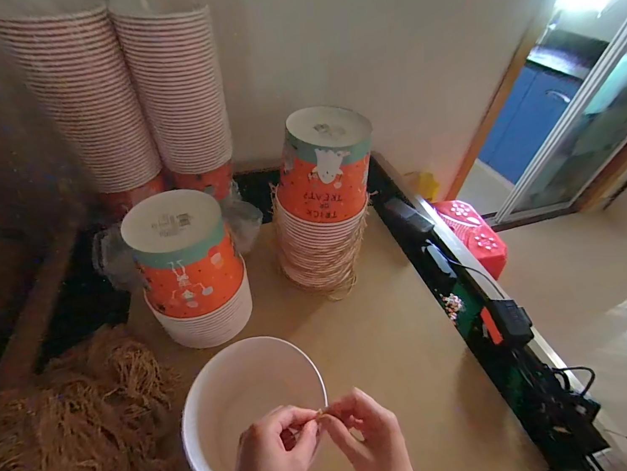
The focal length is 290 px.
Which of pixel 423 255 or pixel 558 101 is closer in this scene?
pixel 423 255

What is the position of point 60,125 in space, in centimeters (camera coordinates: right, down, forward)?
(-42.2, -18.2, 47.7)

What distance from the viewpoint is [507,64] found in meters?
1.047

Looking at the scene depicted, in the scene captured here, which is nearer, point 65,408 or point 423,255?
point 65,408

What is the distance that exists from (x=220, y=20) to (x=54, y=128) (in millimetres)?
958

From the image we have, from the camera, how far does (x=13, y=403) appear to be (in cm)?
34.8

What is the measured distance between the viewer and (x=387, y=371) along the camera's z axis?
1.829 feet

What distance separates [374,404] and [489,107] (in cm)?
125.1

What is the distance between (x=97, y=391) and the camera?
39.8cm

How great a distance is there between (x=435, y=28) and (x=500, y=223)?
1.392 metres

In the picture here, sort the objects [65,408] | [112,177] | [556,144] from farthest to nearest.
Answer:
[556,144]
[112,177]
[65,408]

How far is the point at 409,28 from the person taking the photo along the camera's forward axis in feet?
3.708

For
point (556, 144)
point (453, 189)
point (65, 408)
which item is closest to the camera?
point (65, 408)

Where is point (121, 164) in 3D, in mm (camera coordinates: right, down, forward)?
(-383, -141, 573)

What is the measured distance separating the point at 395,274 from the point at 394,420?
365 mm

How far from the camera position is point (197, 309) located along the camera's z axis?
433 millimetres

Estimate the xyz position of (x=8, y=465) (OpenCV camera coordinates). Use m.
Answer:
(-0.343, 0.259, 0.318)

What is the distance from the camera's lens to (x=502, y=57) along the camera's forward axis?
1016mm

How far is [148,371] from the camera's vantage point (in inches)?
17.50

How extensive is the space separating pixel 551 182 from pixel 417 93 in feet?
5.098

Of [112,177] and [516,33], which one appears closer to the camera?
[112,177]

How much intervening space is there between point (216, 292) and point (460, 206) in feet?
3.169

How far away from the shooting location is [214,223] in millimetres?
402
